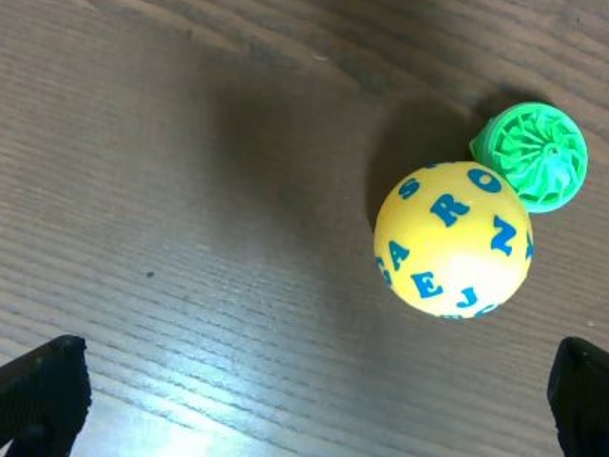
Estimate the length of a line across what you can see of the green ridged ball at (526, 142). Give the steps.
True size ≈ 5.1 cm
Endpoints: (498, 115), (577, 190)
Size in the image = √((577 − 498)² + (190 − 115)²) = 109 px
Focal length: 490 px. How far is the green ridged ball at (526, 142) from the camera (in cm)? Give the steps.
Depth = focal length × true size / size in the image = 490 × 5.1 / 109 = 22.9 cm
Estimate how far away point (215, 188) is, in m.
0.236
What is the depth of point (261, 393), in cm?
23.1
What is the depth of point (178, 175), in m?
0.235
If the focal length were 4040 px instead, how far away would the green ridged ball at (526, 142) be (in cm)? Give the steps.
Depth = focal length × true size / size in the image = 4040 × 5.1 / 109 = 189.0 cm
